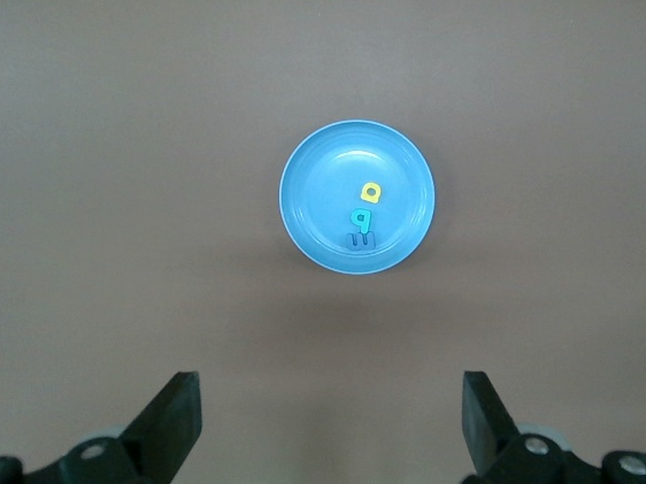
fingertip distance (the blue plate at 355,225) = 42.5 cm.
